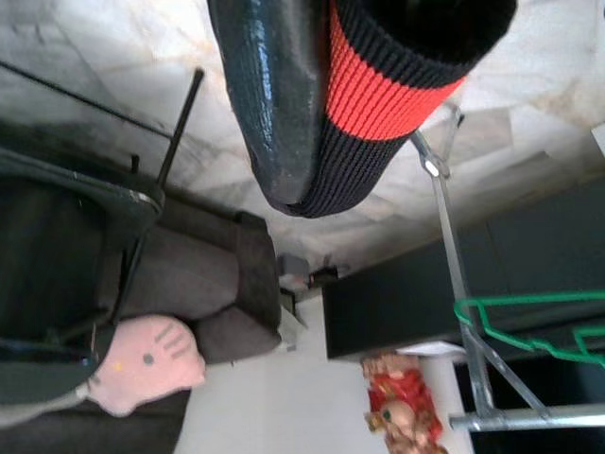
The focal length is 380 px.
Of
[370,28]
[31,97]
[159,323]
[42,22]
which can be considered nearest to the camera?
[370,28]

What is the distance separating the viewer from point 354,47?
0.070 m

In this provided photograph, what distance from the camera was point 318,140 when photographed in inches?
2.62

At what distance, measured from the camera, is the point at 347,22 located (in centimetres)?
6.8

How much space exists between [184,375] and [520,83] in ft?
4.374

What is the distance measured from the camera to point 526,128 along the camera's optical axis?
1131mm

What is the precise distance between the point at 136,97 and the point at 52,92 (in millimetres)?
206

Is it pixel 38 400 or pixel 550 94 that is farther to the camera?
pixel 550 94

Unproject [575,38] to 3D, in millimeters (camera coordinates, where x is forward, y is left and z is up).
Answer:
(883, -634, 446)

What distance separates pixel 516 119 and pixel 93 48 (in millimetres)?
1132

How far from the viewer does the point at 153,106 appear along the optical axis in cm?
101.2

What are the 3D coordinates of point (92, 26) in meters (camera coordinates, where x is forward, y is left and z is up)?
(0.829, 0.463, 0.446)

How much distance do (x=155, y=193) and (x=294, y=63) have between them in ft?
2.496

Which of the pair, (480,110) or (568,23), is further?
(480,110)

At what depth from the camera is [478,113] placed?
3.525 feet

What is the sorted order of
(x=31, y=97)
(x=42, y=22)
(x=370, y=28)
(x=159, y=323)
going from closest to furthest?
(x=370, y=28) → (x=42, y=22) → (x=31, y=97) → (x=159, y=323)

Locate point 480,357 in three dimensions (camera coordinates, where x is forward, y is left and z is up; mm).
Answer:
(686, -324, -232)

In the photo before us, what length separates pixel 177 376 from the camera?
1263 mm

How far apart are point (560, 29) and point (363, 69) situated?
41.96 inches

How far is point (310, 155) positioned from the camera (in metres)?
0.068

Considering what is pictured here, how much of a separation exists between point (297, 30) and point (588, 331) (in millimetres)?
802

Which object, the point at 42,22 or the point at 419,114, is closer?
the point at 419,114

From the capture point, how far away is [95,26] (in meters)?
0.829
